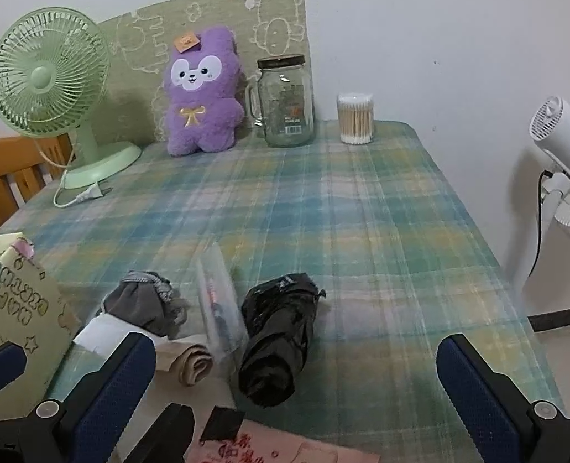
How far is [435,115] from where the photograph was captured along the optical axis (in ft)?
1.902

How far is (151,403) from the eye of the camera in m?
0.165

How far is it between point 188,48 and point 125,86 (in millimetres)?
185

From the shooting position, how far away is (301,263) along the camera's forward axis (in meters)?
0.286

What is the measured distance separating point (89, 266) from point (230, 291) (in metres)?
0.210

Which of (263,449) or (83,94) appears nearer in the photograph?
(263,449)

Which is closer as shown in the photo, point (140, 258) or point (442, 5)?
point (140, 258)

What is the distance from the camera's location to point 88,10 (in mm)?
495

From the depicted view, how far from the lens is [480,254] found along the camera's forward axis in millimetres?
264

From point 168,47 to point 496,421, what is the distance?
0.685m

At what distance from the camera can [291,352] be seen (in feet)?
0.507

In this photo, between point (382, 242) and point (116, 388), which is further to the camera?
point (382, 242)

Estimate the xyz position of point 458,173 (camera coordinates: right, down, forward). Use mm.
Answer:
(359, -123, 638)

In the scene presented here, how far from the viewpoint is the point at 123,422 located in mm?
79

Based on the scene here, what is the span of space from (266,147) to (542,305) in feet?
3.180

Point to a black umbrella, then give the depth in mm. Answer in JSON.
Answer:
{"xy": [279, 338], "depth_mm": 158}

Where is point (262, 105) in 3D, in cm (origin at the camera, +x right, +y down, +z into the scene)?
(-3.6, -19.6, 50.6)

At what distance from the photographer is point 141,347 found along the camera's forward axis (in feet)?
0.326
